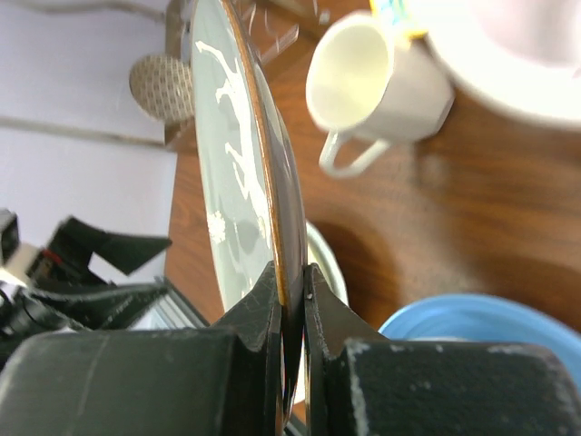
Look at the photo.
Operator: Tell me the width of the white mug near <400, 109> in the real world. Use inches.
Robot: Approx. 4.0 inches
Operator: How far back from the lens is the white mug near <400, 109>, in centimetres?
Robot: Approx. 25.4 centimetres
